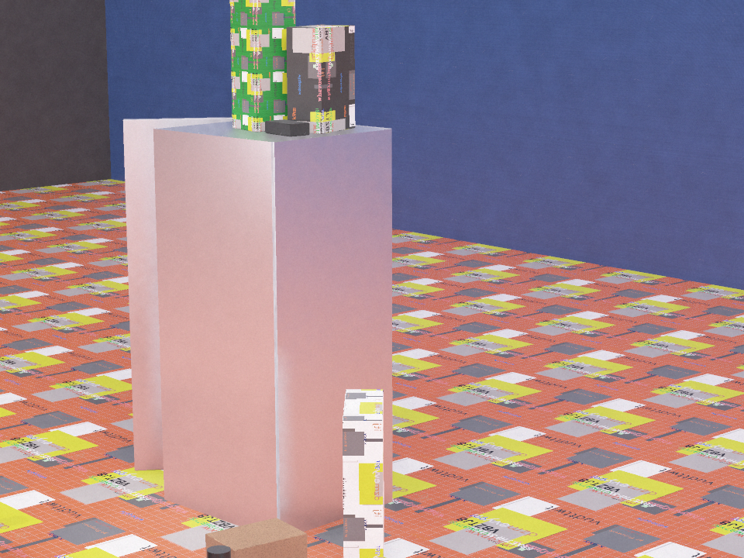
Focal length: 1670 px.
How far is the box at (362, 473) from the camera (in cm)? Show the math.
True size ≈ 5.5 cm
Edge pixels: (342, 473), (383, 473)
Size in the image = 383 - 342 = 41 px
Depth = focal length · true size / size in the image = 1670 · 5.5 / 41 = 224.0 cm
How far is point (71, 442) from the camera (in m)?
2.96
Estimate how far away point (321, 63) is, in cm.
243.3
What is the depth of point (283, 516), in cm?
246.2
